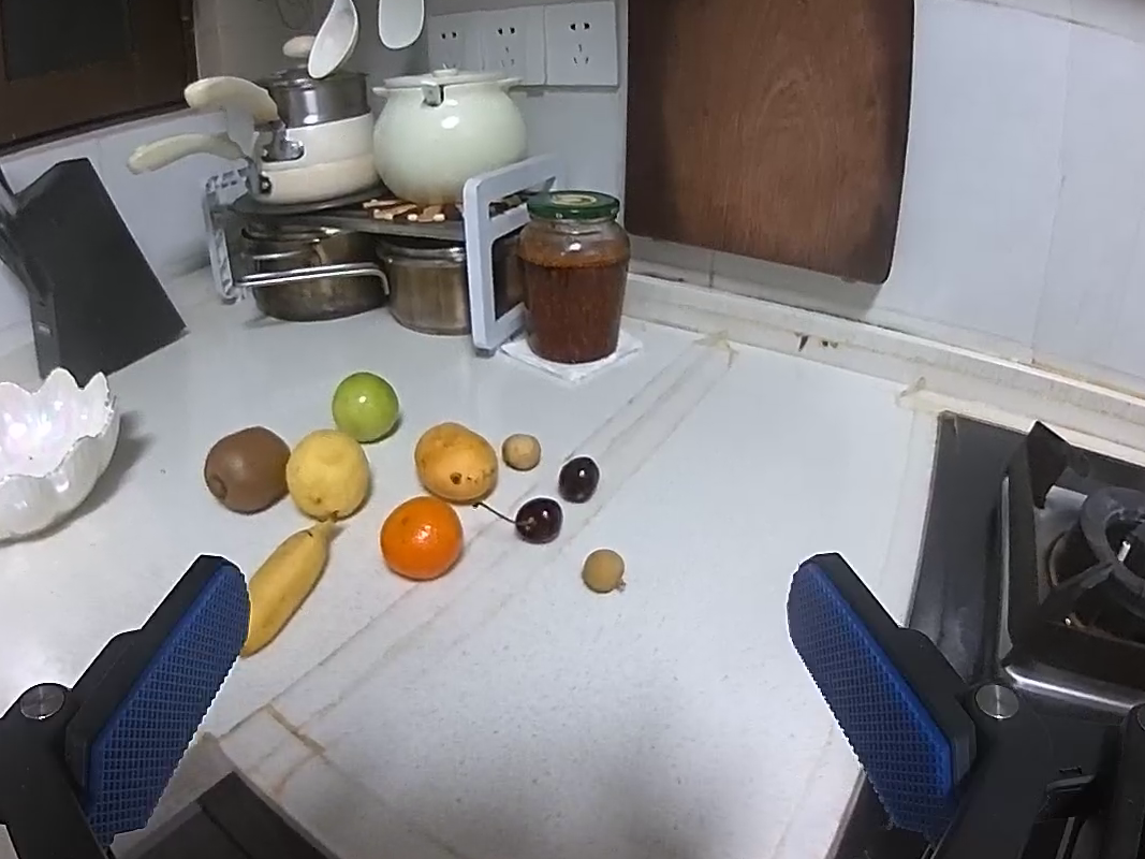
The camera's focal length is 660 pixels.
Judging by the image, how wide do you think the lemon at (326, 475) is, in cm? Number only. 5.6
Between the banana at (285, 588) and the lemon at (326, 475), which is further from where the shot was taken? lemon
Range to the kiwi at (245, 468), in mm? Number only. 408
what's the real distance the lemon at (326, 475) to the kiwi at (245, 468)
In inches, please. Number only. 2.4
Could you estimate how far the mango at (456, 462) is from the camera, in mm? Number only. 412
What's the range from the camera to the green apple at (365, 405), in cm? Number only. 48.2
